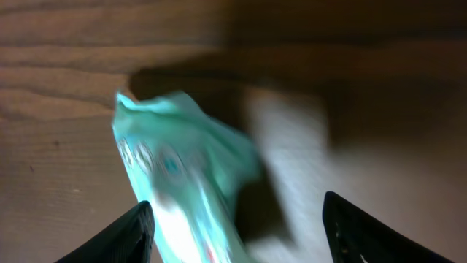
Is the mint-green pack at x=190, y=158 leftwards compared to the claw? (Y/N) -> Y.
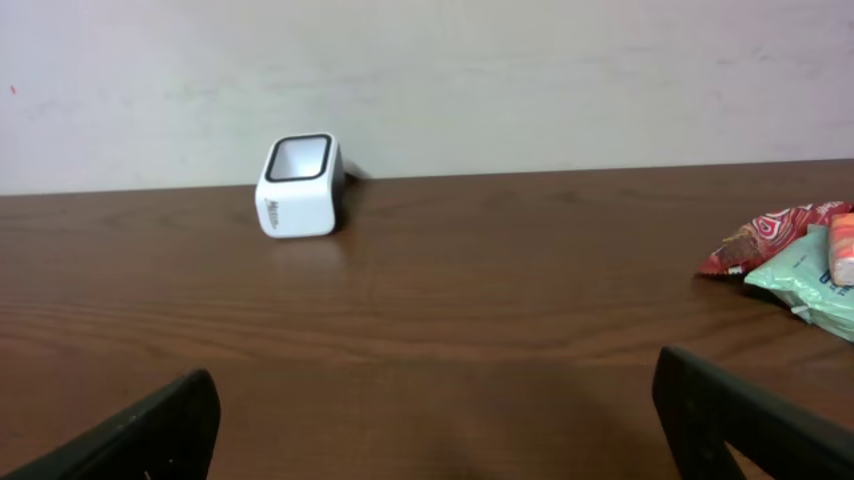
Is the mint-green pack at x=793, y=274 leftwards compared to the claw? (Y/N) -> N.
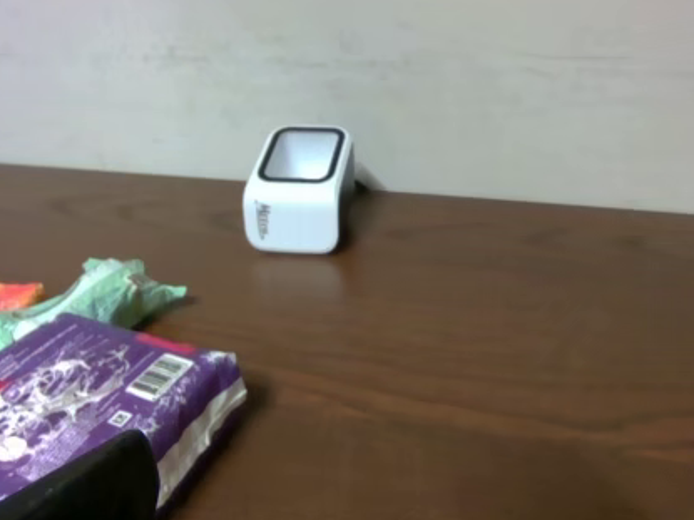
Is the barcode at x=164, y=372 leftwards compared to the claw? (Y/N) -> Y.
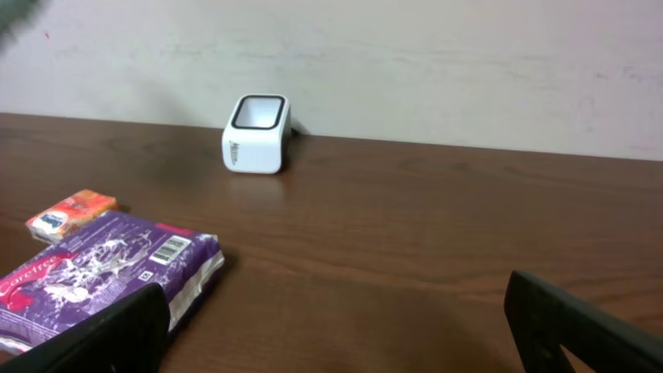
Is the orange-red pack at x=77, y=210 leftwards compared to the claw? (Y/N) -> Y.
